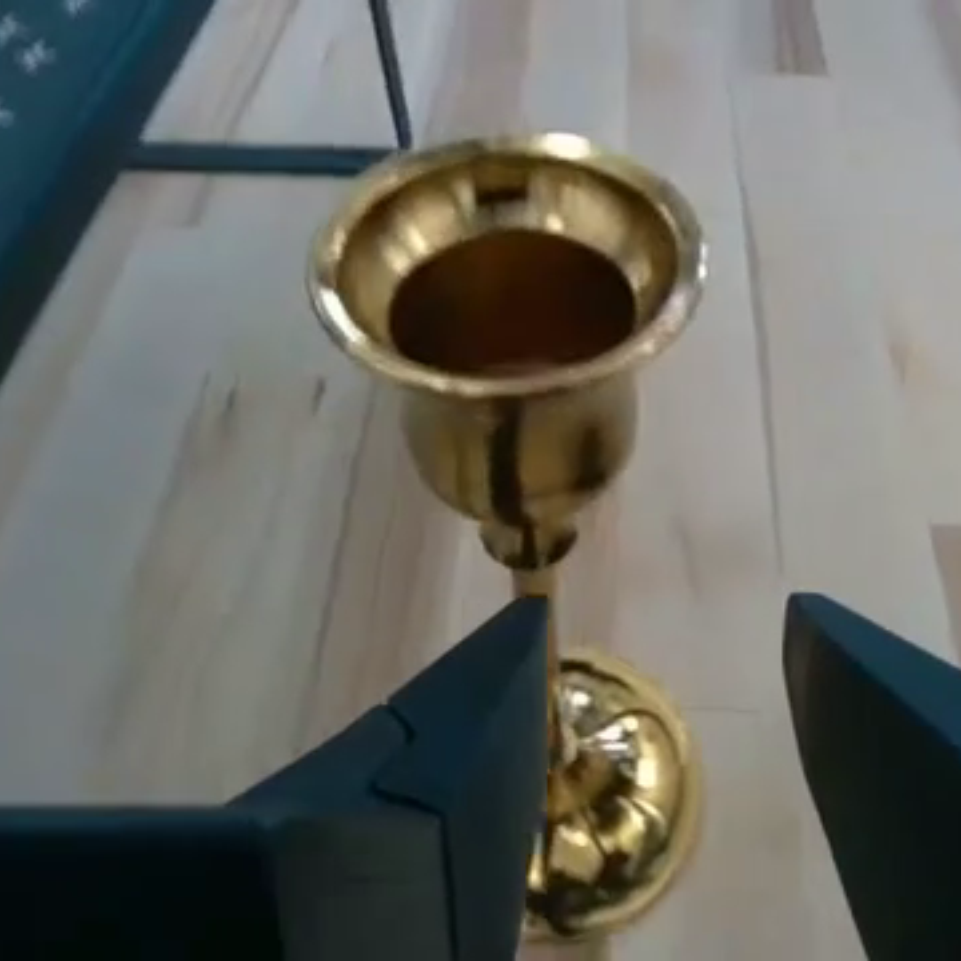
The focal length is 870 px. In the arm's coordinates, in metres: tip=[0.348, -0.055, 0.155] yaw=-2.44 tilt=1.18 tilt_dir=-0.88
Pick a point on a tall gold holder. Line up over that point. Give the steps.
Tall gold holder: pixel (511, 257)
Where the gripper would land: (675, 640)
Error right in the image ≈ -0.019 m
Error up in the image ≈ 0.012 m
Image right, in the arm's axes = (cos(yaw), sin(yaw)) = (cos(-2.44), sin(-2.44)) = (-0.764, -0.645)
Image up, in the arm's axes = (-sin(yaw), cos(yaw)) = (0.645, -0.764)
Move = error right × image right + error up × image up = -0.019 × (-0.764, -0.645) + 0.012 × (0.645, -0.764) = (0.022, 0.003) m
Target = tip + move = (0.348, -0.055) + (0.022, 0.003) = (0.370, -0.052) m
Length of the move = √(0.022² + 0.003²) = 0.022 m
Lined up already (within 0.02 m)? 0.022 ≥ 0.02, so no
